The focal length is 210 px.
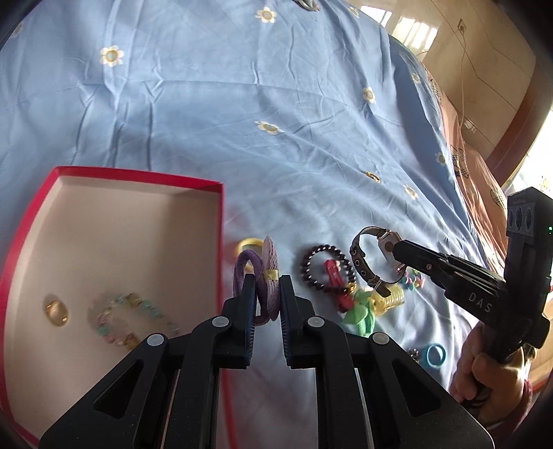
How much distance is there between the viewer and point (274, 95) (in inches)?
14.35

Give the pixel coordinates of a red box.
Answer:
(217, 221)

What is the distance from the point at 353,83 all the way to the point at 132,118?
0.501m

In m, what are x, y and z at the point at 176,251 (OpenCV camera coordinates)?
(-0.081, 0.022, 0.178)

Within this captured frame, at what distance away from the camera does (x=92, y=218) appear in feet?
0.532

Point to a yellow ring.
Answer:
(249, 246)

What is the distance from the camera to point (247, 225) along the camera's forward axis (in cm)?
22.5

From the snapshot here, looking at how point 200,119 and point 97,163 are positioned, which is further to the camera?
point 200,119

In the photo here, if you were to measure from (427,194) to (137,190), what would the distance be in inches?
25.65

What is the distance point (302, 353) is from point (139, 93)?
407mm

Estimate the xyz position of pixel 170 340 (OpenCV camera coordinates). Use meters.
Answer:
(-0.038, 0.045, 0.070)

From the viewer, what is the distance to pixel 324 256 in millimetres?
225

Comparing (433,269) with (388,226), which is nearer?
(433,269)

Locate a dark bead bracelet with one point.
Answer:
[327, 272]

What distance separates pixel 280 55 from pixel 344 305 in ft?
1.539

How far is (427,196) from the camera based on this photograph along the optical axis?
0.467 m

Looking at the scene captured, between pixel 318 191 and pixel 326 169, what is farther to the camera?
pixel 326 169

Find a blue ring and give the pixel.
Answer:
(434, 355)

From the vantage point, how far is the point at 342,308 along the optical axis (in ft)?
0.605

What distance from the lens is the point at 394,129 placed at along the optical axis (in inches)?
19.23

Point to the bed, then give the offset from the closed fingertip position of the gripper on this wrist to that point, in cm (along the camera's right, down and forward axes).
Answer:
(241, 103), offset (-4.6, -26.3, 21.4)

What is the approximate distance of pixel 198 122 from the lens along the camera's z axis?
11.56 inches
